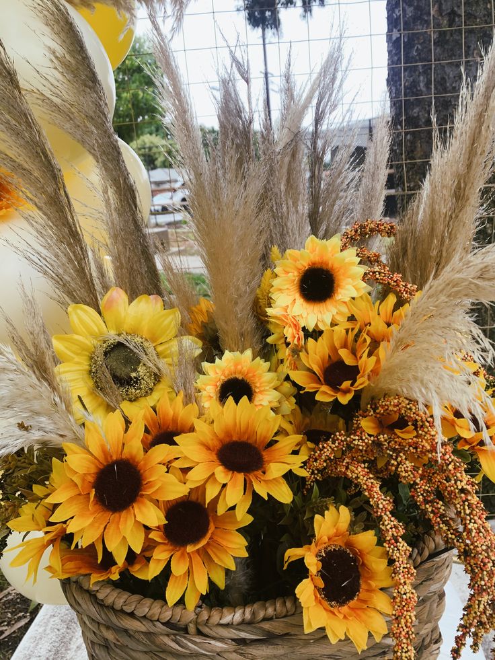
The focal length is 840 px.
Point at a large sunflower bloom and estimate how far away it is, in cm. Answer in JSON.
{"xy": [113, 487], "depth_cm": 84.6}
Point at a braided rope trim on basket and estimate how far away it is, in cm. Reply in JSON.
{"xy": [220, 613], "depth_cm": 83.2}
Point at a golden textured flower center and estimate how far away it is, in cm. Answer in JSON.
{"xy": [125, 366], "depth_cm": 95.5}
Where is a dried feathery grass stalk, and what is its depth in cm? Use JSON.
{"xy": [217, 210], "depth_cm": 89.7}
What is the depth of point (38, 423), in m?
0.851
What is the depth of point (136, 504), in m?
0.838
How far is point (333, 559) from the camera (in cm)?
85.2
